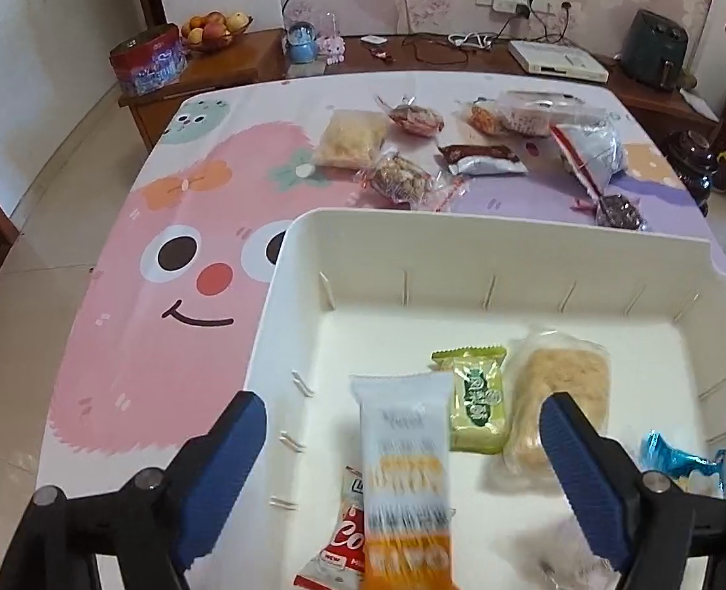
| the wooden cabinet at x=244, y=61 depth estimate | 104.1 centimetres |
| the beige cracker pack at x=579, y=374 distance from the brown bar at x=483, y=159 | 23.1 centimetres |
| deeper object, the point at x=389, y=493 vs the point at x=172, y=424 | The point at x=172, y=424 |
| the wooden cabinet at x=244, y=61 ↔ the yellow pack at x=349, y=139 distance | 93.9 centimetres |
